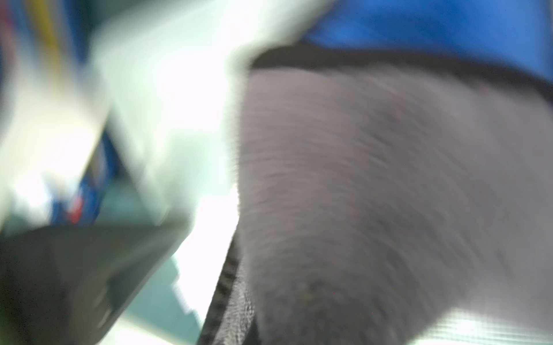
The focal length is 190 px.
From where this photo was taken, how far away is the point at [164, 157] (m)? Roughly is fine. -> Approximately 0.14 m.
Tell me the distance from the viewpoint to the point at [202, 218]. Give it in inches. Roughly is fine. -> Somewhere near 6 in.
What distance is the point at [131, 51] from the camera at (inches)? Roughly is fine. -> Its depth is about 5 in.
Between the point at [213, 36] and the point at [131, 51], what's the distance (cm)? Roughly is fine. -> My estimate is 6 cm.
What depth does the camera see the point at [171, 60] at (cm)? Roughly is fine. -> The depth is 12 cm.
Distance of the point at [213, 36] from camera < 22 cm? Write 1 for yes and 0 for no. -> 1
